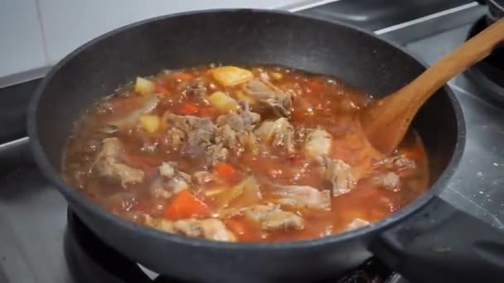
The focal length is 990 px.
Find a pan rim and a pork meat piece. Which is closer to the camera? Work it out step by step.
Pan rim: pixel (215, 243), depth ≈ 54.0 cm
Pork meat piece: pixel (195, 228), depth ≈ 61.9 cm
Comparison: 54.0 < 61.9
Closer: pan rim
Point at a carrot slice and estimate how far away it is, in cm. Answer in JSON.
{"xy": [186, 207], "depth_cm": 65.6}
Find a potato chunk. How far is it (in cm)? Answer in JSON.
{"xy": [231, 75], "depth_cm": 79.4}
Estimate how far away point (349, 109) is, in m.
0.77
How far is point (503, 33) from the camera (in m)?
0.70
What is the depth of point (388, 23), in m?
0.92
